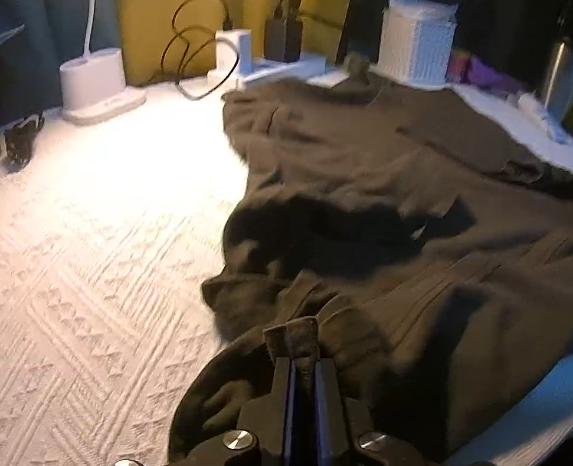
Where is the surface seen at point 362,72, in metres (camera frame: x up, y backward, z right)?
(0.234, -0.481, 0.105)

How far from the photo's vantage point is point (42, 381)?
142 mm

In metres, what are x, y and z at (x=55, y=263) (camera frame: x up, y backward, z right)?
(-0.016, -0.205, -0.153)

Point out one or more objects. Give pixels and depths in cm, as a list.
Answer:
- dark brown garment (427, 194): 25.7 cm
- white textured cover (85, 265): 20.5 cm

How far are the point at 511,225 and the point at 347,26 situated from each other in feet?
1.527

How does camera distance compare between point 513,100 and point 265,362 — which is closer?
point 265,362

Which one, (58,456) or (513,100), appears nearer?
(58,456)

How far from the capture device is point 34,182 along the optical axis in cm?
27.9

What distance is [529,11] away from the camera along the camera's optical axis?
2.705 feet

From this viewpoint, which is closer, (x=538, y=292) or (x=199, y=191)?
(x=538, y=292)

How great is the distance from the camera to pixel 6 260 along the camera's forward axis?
0.665ft

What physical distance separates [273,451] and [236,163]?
0.264 meters

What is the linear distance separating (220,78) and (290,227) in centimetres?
31.9

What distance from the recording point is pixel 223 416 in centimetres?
11.2

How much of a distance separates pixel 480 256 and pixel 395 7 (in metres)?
0.468

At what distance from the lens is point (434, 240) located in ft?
0.774

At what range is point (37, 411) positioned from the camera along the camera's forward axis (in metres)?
0.129

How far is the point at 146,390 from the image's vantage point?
5.81 inches
